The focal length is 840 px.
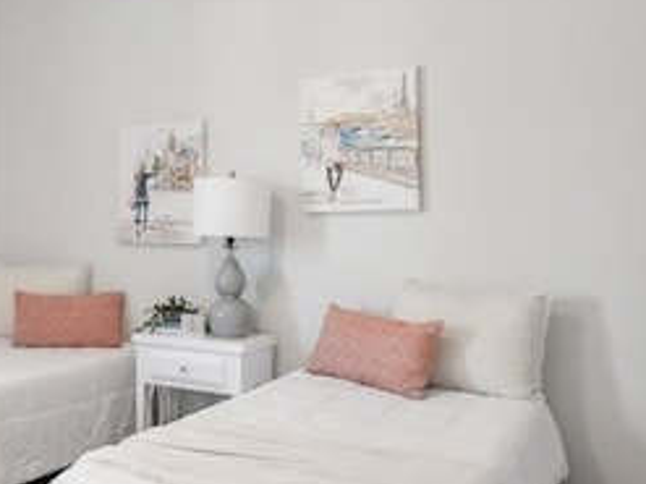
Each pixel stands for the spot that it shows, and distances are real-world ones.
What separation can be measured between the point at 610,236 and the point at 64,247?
8.42 ft

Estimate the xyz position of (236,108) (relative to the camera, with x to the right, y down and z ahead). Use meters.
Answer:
(-0.42, -0.63, 3.95)

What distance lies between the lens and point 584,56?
11.2ft

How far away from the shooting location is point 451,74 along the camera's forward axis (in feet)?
11.8

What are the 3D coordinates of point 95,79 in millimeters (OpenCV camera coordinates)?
(-1187, -851, 4240)

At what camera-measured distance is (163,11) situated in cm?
407

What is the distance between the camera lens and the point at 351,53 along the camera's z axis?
3.73 metres

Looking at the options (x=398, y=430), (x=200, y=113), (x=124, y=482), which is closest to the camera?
(x=124, y=482)

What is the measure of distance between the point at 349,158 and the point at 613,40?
1.06m

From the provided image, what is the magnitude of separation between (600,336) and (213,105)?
1895 mm

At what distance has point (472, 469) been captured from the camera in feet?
7.57

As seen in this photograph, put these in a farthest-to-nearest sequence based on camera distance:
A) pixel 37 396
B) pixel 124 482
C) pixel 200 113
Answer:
pixel 200 113
pixel 37 396
pixel 124 482

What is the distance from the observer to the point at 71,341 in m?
3.90

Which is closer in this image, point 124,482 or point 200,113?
point 124,482

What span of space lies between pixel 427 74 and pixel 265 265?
3.55ft

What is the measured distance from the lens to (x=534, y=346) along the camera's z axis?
325 centimetres

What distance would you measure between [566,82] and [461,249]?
2.41 feet

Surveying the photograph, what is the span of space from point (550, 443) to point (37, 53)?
10.2 ft

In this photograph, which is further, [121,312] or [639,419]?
[121,312]

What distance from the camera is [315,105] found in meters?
3.78

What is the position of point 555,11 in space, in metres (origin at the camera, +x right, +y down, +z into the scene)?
(0.84, -0.87, 3.45)

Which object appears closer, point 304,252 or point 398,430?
point 398,430

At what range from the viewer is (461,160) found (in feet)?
11.8
